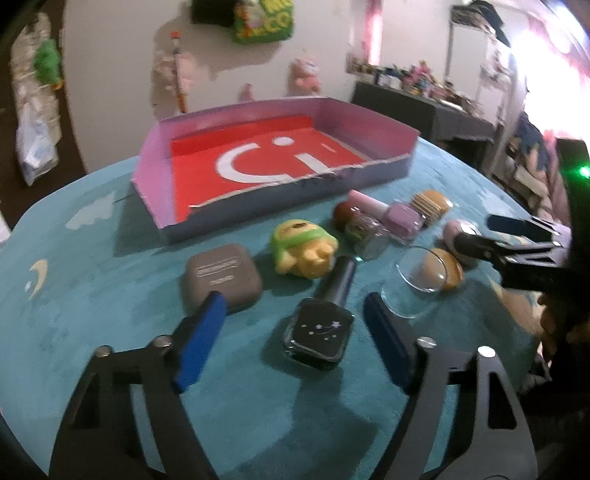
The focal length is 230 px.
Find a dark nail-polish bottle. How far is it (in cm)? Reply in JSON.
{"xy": [318, 338], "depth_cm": 11.0}
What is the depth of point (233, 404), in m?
0.096
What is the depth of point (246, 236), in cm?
19.2
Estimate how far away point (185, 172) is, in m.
0.277
